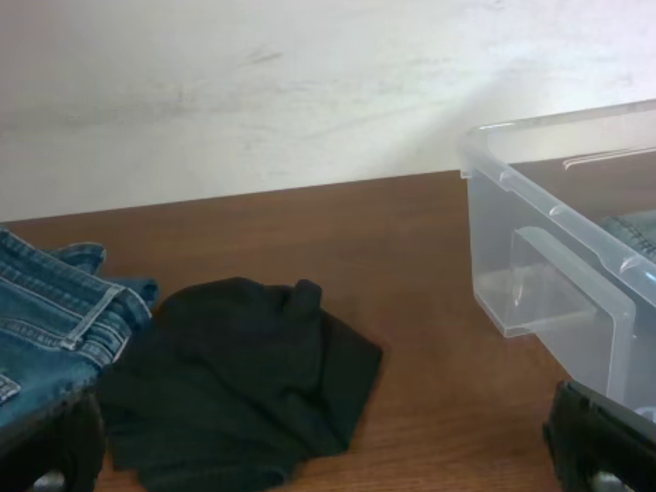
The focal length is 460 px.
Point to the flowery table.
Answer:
not in view
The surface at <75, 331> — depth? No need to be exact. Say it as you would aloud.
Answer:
three hundred forty-eight millimetres
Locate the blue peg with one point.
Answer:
blue peg not visible
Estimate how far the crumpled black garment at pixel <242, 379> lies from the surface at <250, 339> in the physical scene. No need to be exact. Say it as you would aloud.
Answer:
twenty-eight millimetres
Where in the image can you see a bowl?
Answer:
not in this picture
